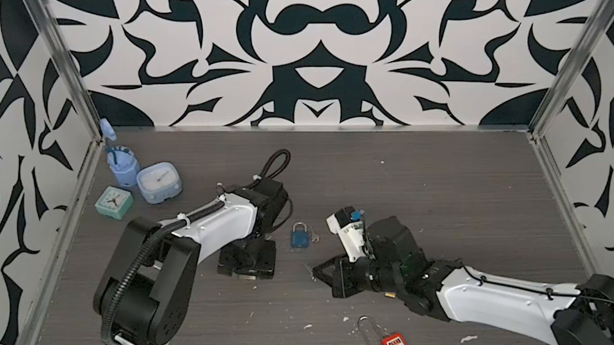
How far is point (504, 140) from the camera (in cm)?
126.0
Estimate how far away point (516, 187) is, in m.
1.131
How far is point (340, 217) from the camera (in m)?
0.810
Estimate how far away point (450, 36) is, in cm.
108.2
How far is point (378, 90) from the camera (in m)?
1.201
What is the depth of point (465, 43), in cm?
110.2
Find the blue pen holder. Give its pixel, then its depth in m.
(124, 165), 1.061 m
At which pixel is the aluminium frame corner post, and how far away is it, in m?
(39, 0), 0.970 m
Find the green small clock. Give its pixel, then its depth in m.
(112, 202), 1.057 m
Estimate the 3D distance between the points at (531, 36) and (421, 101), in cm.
29.1
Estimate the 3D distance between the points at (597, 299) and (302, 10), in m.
0.800
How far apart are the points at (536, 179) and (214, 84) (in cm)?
85.3
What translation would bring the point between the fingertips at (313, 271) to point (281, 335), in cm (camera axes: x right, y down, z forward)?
-6.2, 13.0, 3.1
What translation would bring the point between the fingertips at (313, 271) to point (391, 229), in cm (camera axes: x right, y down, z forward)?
11.2, -9.7, -16.6
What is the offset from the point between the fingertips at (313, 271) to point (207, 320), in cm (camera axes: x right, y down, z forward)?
-20.6, 10.3, 4.2
